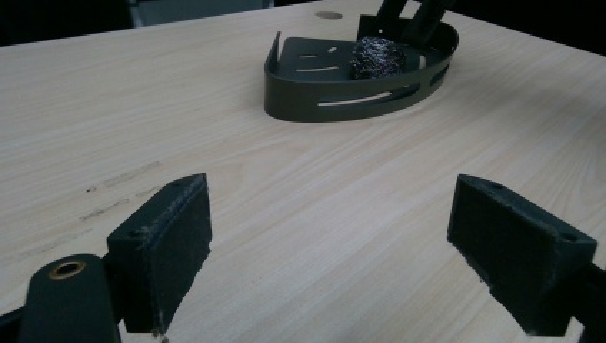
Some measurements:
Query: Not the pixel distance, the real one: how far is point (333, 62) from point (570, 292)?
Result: 36.4 cm
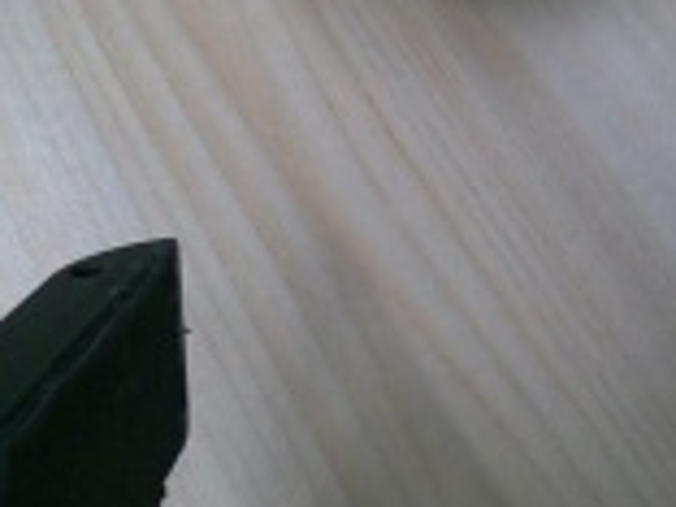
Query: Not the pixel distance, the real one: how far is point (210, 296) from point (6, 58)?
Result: 5.0 cm
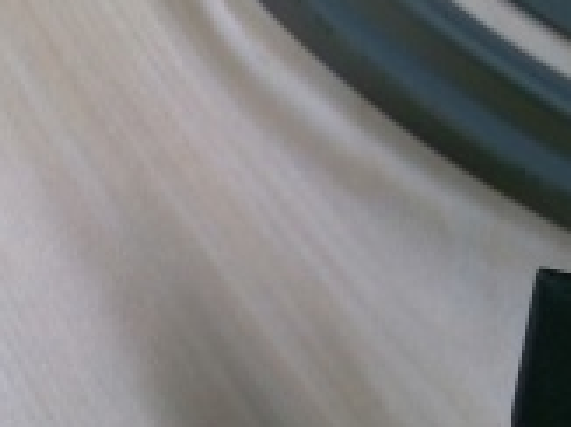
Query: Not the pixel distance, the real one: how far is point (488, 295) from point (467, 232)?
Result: 1.3 cm
